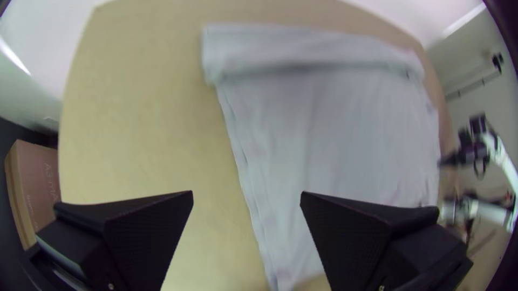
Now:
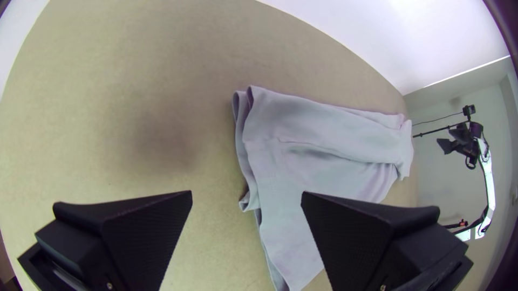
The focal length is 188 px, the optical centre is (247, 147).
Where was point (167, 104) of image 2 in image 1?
[170, 45]
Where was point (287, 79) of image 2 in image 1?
[251, 22]
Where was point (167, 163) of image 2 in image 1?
[168, 68]
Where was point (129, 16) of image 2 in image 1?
[149, 12]
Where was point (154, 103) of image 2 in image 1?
[164, 45]
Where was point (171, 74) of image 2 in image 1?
[173, 32]
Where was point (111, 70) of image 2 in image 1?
[142, 37]
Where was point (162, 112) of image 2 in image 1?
[168, 48]
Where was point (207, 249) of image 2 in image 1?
[185, 113]
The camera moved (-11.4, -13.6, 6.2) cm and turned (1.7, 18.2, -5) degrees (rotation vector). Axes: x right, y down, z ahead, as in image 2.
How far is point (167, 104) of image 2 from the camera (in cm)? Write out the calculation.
In image 1: (170, 45)
Lens distortion: too large to triangulate
Depth by eye: about 14.5 cm
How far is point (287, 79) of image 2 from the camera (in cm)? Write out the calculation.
In image 1: (251, 22)
Lens distortion: too large to triangulate
Depth by eye: about 22.2 cm
